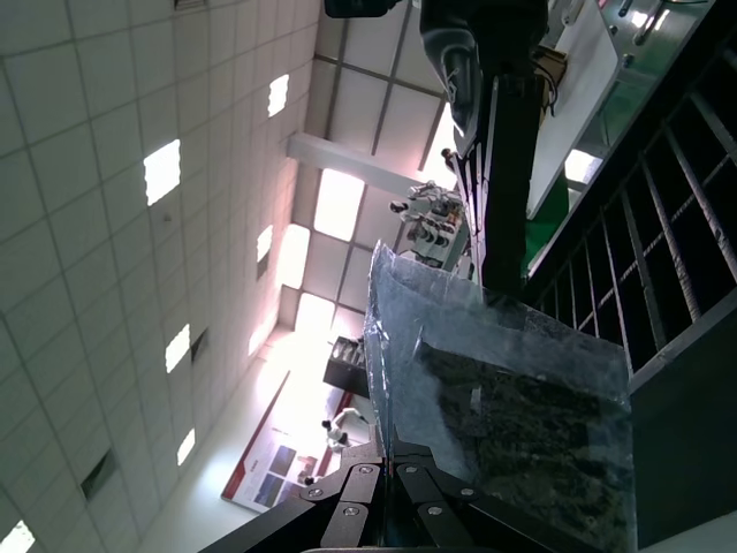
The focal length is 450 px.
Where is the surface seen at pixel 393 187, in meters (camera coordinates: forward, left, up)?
(7.773, -0.477, 1.499)

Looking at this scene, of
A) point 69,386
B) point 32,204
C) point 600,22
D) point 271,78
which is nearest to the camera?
point 600,22

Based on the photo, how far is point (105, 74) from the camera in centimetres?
354.0

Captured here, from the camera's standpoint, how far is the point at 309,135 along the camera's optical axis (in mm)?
7998

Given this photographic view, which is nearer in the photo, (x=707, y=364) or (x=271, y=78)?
(x=707, y=364)

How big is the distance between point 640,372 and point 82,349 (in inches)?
196.81

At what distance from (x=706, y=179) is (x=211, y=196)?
235.86 inches

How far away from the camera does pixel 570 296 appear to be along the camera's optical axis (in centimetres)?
56.8

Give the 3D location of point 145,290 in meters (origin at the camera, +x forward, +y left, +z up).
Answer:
(5.074, 2.480, -0.184)

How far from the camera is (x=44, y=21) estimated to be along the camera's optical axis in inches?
115.50

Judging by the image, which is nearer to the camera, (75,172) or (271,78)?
(75,172)

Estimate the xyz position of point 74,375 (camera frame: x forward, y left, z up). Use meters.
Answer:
(4.322, 2.814, -0.970)

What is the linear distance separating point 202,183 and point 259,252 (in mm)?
2767

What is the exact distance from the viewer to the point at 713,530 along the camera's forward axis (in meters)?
0.398

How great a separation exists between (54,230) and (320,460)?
21.574ft

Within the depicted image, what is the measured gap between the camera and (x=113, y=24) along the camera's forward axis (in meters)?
3.464

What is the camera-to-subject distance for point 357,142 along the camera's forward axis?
8258 millimetres

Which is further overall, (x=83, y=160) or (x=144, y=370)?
(x=144, y=370)

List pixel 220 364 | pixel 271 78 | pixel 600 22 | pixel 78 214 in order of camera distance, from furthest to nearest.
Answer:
pixel 220 364 > pixel 271 78 > pixel 78 214 > pixel 600 22

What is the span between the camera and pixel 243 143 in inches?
244.73

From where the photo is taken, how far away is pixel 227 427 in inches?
344.69

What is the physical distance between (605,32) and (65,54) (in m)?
3.438

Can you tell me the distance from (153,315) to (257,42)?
363.2 centimetres
